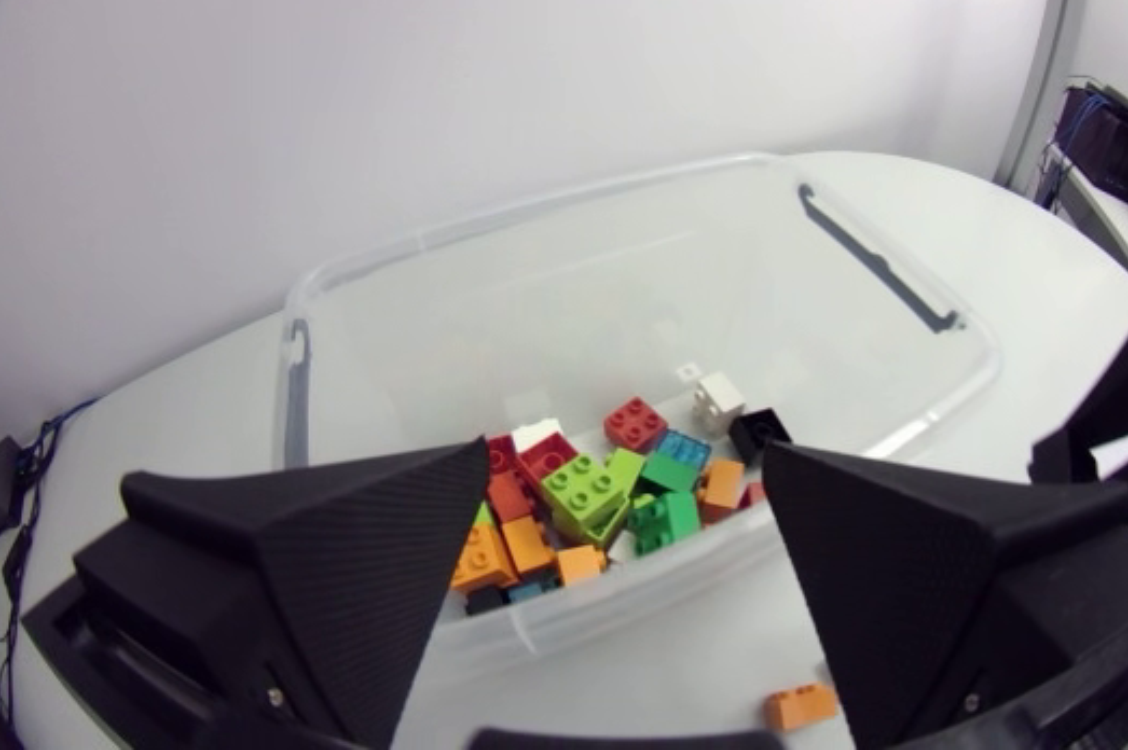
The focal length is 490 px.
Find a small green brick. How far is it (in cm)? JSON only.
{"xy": [667, 477], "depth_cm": 28.3}
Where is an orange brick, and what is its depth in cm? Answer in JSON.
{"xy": [484, 567], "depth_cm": 22.9}
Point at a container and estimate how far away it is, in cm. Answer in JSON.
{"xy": [555, 307], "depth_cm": 27.0}
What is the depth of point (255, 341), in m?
0.408
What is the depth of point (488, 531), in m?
0.245
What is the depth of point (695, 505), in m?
0.266
